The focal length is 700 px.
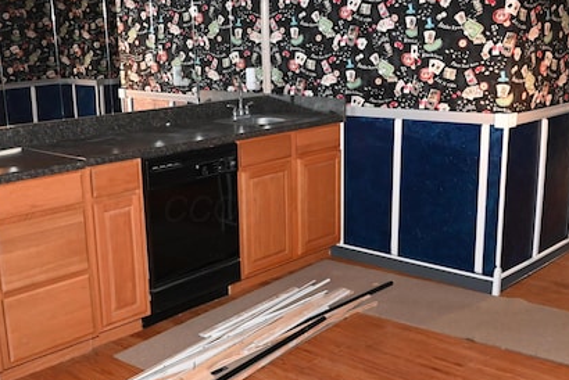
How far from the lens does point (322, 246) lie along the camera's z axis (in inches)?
183

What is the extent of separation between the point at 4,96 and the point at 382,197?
2.33m

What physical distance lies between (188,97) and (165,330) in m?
1.65

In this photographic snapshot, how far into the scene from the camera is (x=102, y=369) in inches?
127

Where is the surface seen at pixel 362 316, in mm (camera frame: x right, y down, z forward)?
(421, 684, 3773)

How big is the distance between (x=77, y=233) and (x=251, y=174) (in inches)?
46.8

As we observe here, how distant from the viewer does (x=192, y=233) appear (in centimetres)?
378

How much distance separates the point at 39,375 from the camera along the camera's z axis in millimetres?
3164

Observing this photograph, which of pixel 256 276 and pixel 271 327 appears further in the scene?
pixel 256 276

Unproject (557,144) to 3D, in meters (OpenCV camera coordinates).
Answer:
(1.68, -0.28, 4.42)

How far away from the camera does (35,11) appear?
3652 mm

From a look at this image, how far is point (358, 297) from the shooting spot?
4.02 metres

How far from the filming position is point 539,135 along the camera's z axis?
4181 mm

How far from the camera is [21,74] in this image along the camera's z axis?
3.63 m

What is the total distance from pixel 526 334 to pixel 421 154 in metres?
1.25

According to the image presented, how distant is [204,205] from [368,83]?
1.35 m

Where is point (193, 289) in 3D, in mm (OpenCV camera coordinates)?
(-501, 547, 3824)

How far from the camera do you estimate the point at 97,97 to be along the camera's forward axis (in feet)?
13.0

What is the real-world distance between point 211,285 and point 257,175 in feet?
2.27
